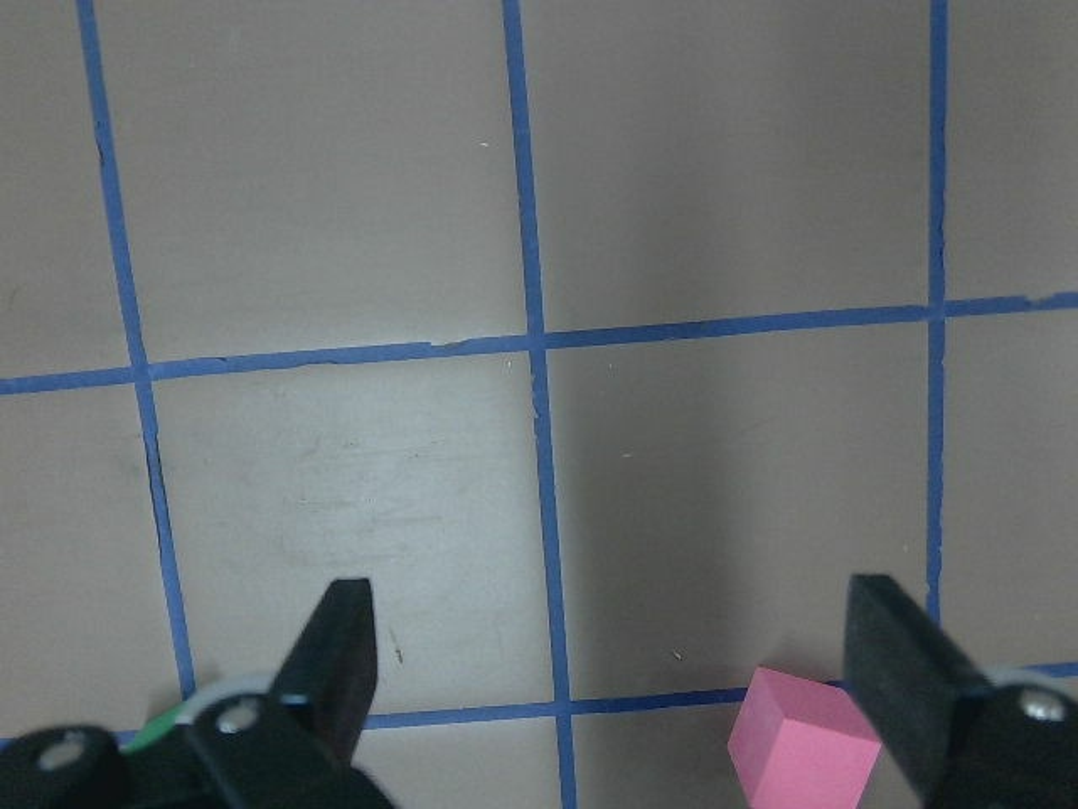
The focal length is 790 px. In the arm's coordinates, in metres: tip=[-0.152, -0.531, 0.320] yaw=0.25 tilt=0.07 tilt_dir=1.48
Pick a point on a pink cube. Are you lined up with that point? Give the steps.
Pink cube: at (802, 742)
Spot straight below the gripper: (571, 393)
Gap right in the image: about 0.127 m
Gap up in the image: about -0.194 m
Image right, in the arm's axes = (cos(yaw), sin(yaw)) = (cos(0.25), sin(0.25)) = (0.969, 0.247)
Image up, in the arm's axes = (-sin(yaw), cos(yaw)) = (-0.247, 0.969)
Move = gap right * image right + gap up * image up = 0.127 * (0.969, 0.247) + (-0.194) * (-0.247, 0.969) = (0.171, -0.157) m
New position = tip + move = (-0.152, -0.531) + (0.171, -0.157) = (0.019, -0.688) m
Length of the move = sqrt(0.171^2 + (-0.157)^2) = 0.232 m
Lined up (within 0.02 m)? 0.232 >= 0.02, so no
